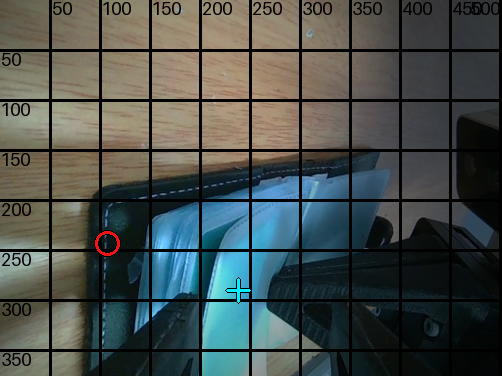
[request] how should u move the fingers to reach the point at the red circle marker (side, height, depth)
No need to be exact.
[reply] left: 38 mm, up: 21 mm and forward: 1 mm
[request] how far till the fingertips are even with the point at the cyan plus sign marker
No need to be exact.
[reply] roughly 25 mm
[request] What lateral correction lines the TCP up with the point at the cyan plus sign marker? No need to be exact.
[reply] left: 9 mm
